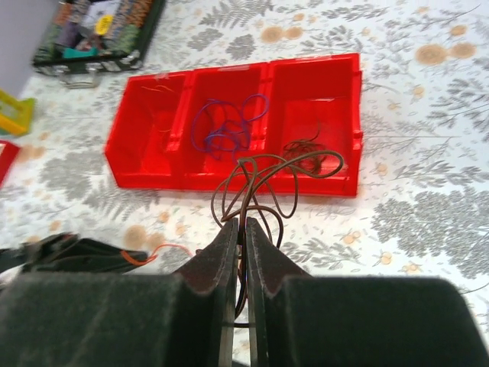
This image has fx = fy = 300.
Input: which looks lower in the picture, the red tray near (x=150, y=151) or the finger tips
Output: the finger tips
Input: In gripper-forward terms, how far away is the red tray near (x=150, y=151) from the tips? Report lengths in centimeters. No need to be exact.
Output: 30
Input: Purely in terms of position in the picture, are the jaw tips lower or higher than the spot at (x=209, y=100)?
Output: lower
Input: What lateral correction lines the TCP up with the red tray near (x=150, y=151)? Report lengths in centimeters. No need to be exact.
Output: 16 to the left
